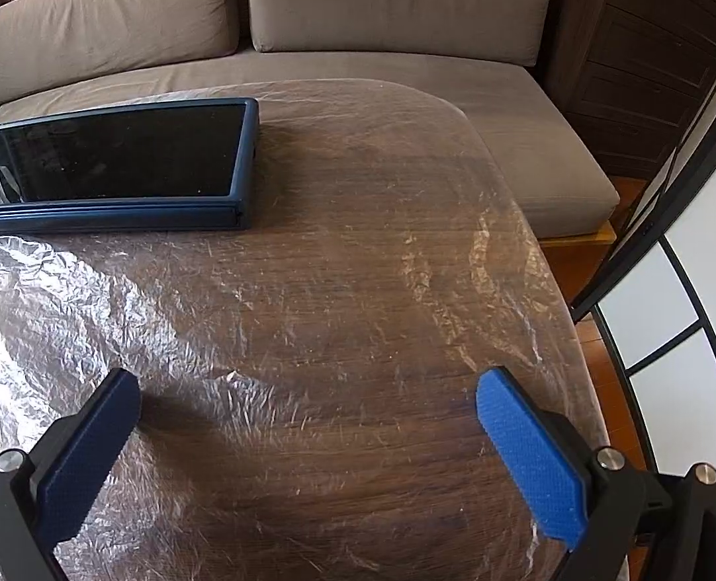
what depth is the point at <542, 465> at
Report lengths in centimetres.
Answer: Looks like 7.9 centimetres.
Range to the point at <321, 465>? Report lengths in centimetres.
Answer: The point at <321, 465> sits about 10.7 centimetres away.
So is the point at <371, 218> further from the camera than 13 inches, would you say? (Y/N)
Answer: N
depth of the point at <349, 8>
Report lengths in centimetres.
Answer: Approximately 91.9 centimetres.
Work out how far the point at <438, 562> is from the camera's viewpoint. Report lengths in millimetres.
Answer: It's roughly 94 millimetres from the lens.
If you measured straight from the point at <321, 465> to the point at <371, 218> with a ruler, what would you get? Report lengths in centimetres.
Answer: Best guess: 9.2 centimetres.
